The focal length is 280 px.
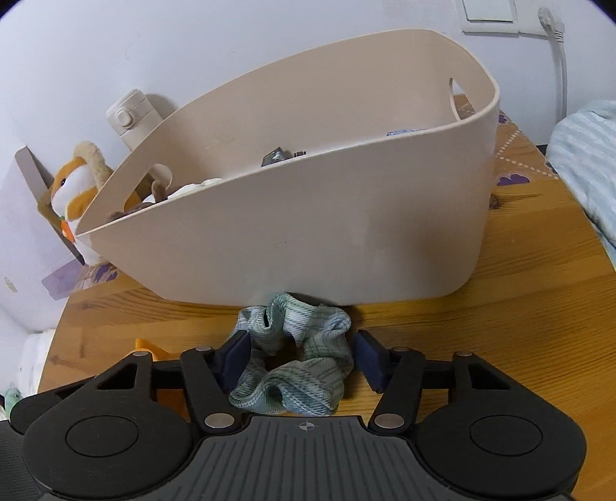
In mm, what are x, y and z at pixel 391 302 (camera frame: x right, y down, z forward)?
(53, 20, 173)

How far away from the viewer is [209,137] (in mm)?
300

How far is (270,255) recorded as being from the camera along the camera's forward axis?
0.132 metres

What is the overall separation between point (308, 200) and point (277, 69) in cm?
21.5

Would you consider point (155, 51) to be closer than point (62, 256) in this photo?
Yes

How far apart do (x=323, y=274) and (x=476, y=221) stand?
0.077m

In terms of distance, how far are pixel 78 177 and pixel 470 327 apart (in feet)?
1.465

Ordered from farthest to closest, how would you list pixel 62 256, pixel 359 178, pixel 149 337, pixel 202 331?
pixel 62 256
pixel 149 337
pixel 202 331
pixel 359 178

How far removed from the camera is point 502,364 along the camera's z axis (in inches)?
4.89

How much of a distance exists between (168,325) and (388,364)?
218 millimetres

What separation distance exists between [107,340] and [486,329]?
36.8 cm

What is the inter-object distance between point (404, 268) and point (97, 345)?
35.4cm

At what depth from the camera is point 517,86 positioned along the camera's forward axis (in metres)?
0.255

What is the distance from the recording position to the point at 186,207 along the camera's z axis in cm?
10.6

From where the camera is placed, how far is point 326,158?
0.261ft

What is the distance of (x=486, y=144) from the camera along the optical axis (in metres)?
0.076

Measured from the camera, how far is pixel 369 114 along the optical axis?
245mm

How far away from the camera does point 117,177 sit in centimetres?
22.8

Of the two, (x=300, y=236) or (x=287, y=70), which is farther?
(x=287, y=70)

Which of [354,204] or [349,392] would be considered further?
[349,392]

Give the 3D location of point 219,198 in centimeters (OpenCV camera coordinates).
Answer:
(-3.2, -2.6, 9.9)

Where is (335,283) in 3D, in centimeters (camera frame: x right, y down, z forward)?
(1.5, 0.6, 14.7)

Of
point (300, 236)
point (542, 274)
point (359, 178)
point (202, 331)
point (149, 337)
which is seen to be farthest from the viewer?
point (149, 337)
